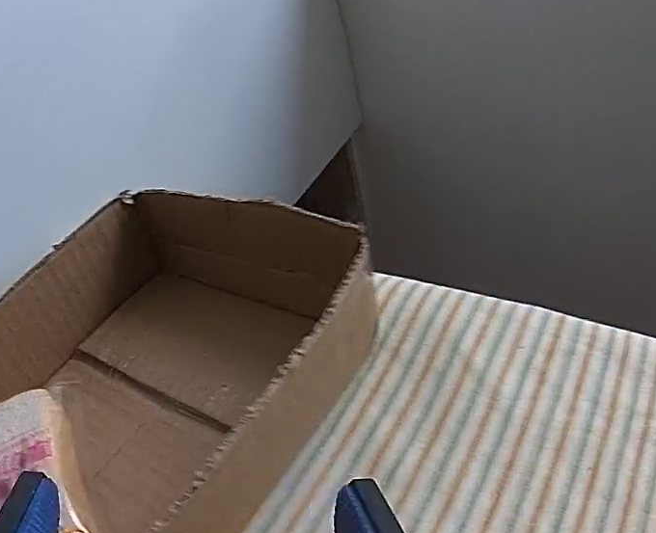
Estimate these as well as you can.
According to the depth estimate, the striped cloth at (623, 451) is 22.9 cm from the camera.
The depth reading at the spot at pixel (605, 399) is 25.0 cm.
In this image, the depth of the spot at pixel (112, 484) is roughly 24.7 cm.
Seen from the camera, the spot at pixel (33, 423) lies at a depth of 23.6 cm.
